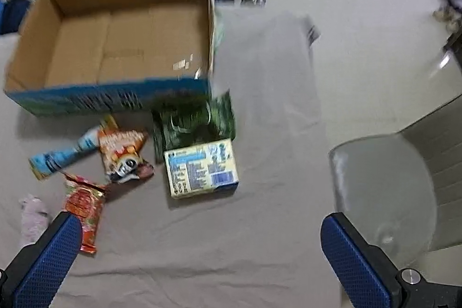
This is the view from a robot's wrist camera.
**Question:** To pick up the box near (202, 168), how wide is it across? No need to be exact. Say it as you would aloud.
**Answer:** nine centimetres

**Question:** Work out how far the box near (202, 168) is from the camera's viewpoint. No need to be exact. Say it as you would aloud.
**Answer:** fifty-two centimetres

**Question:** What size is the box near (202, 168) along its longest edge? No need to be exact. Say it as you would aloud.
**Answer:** thirteen centimetres

